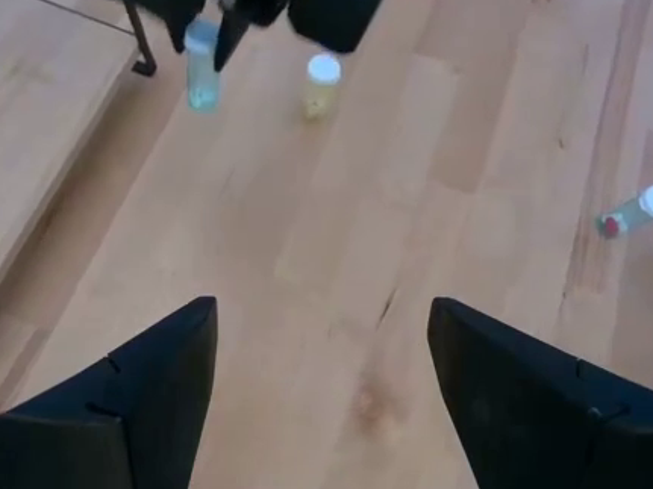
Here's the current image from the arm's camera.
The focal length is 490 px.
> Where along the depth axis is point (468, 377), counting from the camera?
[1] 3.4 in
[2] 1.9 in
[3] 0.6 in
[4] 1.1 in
1
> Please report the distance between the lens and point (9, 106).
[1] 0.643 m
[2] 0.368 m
2
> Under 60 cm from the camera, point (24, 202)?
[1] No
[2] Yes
2
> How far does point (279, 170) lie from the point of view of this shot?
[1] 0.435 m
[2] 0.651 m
1
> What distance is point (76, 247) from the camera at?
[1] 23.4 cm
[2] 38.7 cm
2
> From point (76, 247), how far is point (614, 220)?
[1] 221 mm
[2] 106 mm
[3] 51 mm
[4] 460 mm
4
